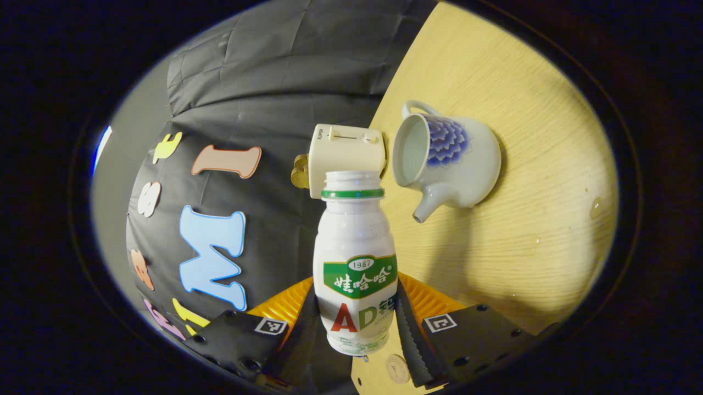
Q: Please tell me the depth of the point at (467, 263) as seen from the camera. Tell me briefly.
A: It's roughly 115 millimetres from the lens.
Q: What is the direct line distance between the point at (239, 131) and the point at (467, 263)? Tell me briefly.
A: Best guess: 677 millimetres.
Q: For my depth test, please say which of the point at (382, 277) and the point at (420, 105) is the farther object. Tell me briefly.
A: That would be the point at (420, 105).
Q: Give me the direct distance from the point at (215, 196) to the point at (420, 105). Tell me briefly.
A: approx 587 millimetres
Q: For this image, determine the depth of the point at (404, 308). Tell me briefly.
A: 80 millimetres from the camera.
